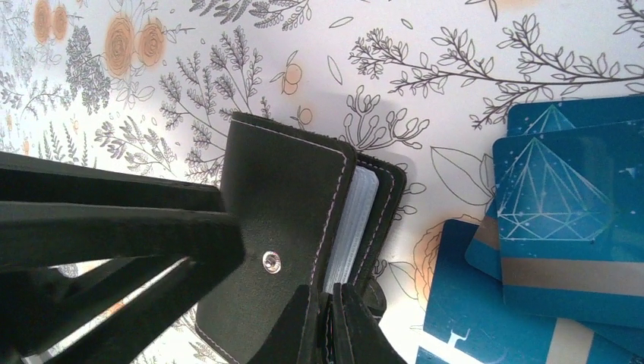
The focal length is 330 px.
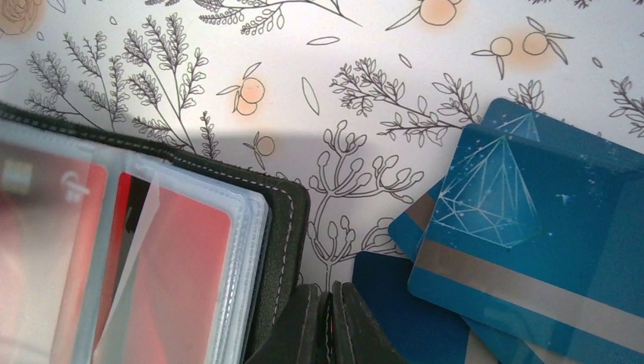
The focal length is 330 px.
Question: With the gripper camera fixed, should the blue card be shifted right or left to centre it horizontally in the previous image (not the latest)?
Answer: left

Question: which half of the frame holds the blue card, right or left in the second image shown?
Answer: right

